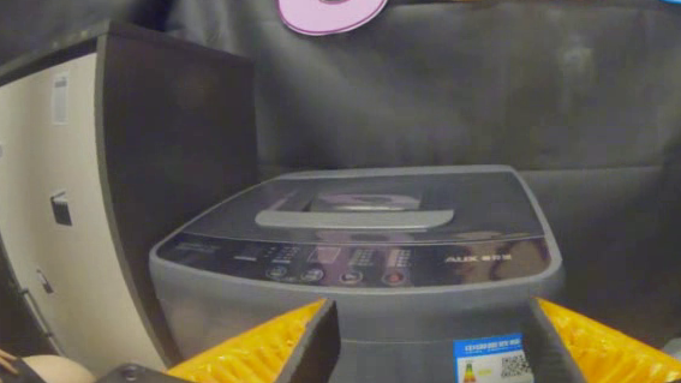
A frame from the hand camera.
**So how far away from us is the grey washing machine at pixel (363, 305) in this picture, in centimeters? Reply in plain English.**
The estimated depth of the grey washing machine at pixel (363, 305) from the camera is 25.0 centimeters.

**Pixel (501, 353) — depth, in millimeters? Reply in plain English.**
From the lens, pixel (501, 353) is about 233 millimeters away.

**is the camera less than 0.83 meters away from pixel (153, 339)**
Yes.

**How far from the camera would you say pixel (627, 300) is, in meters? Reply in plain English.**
The camera sees pixel (627, 300) at a depth of 0.651 meters.

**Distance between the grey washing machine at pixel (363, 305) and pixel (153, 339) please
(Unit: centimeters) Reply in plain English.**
distance from the grey washing machine at pixel (363, 305) to pixel (153, 339) is roughly 25.6 centimeters

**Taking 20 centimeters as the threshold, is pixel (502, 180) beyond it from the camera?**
Yes.

